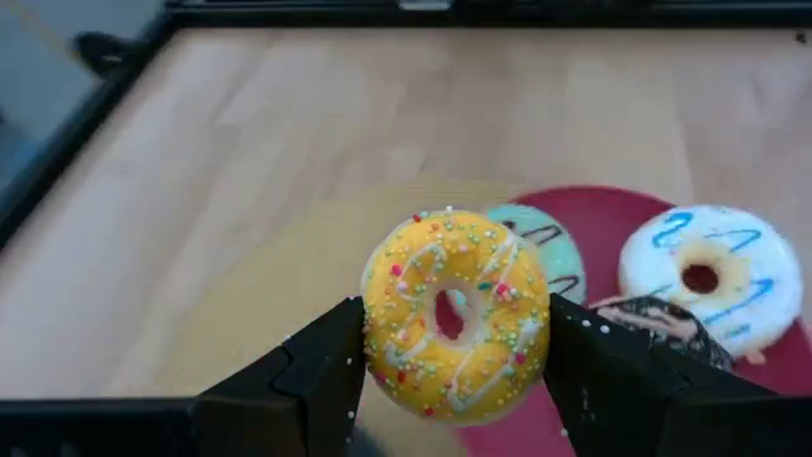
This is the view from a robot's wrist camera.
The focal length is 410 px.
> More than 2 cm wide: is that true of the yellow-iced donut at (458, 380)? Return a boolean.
True
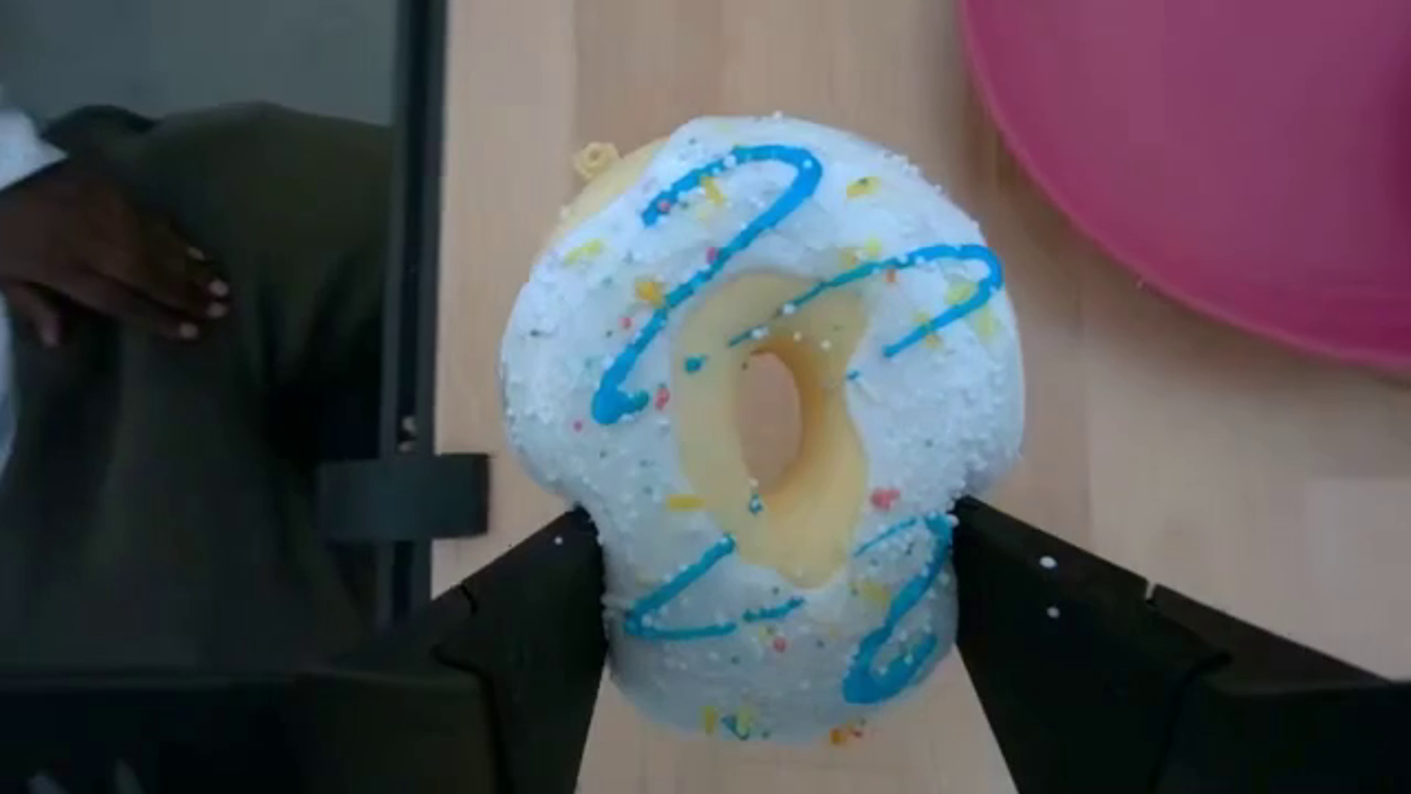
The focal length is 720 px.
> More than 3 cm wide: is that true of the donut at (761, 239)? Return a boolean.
True
